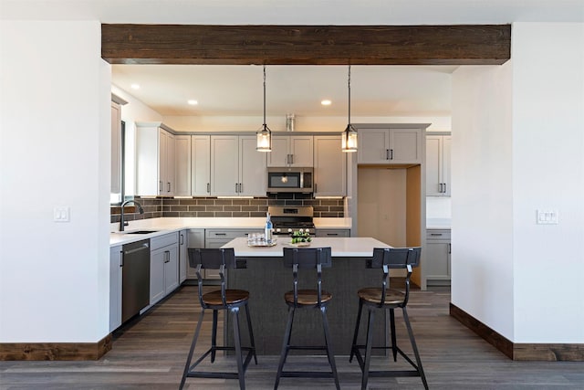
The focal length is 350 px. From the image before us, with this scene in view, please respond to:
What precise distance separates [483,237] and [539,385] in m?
1.23

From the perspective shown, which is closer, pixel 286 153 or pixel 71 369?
pixel 71 369

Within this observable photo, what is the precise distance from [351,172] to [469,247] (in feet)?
6.82

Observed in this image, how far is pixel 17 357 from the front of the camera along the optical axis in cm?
277

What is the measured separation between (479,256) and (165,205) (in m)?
4.68

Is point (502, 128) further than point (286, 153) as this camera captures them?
No

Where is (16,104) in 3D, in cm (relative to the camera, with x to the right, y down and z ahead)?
(-217, -71, 279)

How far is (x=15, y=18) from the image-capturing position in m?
2.76

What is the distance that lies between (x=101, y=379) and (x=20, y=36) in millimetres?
2685

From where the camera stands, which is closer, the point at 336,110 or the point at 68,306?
the point at 68,306

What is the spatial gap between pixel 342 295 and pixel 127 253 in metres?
2.08

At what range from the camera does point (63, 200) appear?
2795 millimetres

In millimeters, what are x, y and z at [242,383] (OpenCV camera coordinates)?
(-312, 1179, 2219)

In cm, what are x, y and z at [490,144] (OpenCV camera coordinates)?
(176, -44, 313)

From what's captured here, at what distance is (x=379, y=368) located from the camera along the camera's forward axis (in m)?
2.68

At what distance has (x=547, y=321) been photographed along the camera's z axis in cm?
281

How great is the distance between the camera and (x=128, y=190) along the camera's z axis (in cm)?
493

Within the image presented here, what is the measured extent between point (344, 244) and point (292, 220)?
2501 mm

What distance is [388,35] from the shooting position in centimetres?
283

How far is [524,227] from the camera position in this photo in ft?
9.25

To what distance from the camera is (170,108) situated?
5.46 metres
